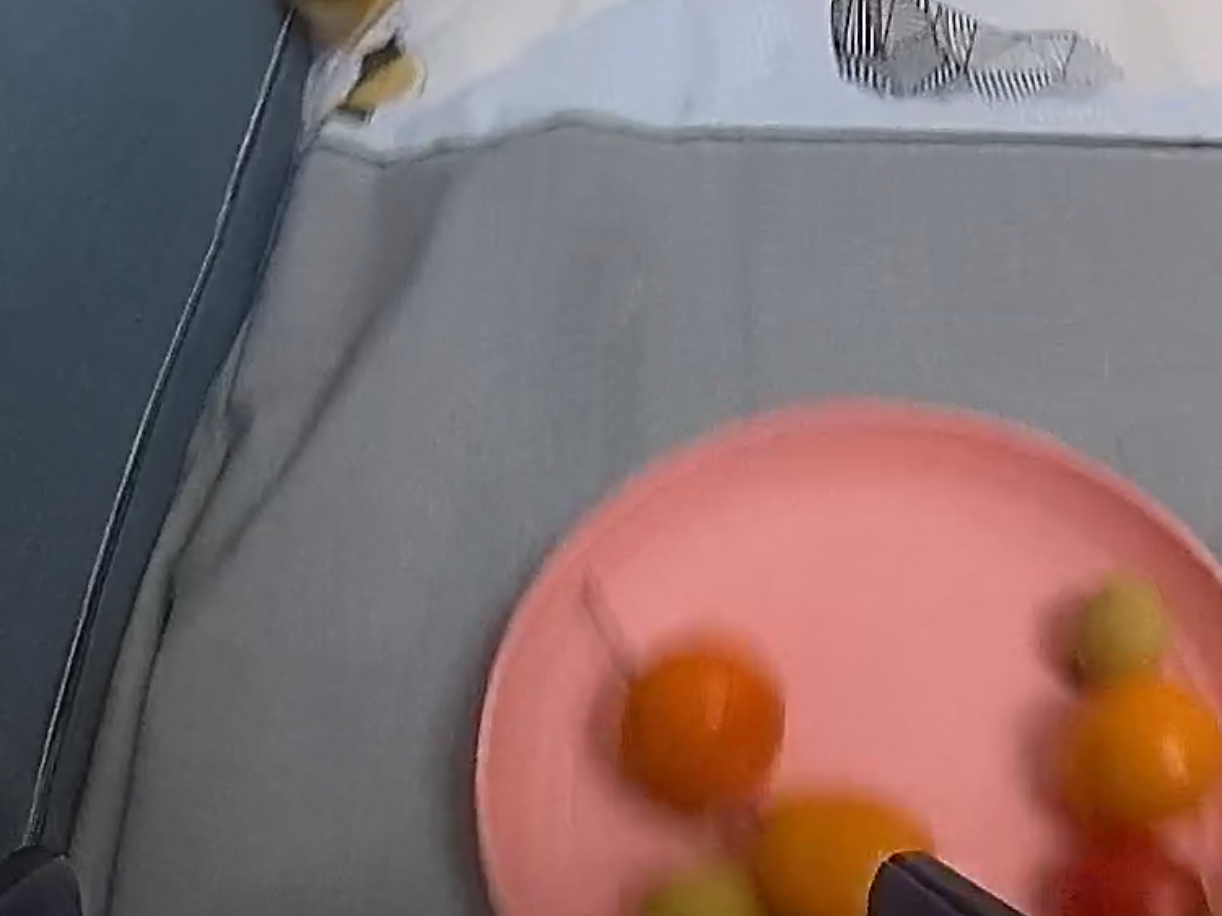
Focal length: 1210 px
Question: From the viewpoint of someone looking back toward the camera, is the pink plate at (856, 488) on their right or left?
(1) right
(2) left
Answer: 2

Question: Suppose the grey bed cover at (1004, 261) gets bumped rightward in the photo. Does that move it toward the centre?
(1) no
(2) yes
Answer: 1

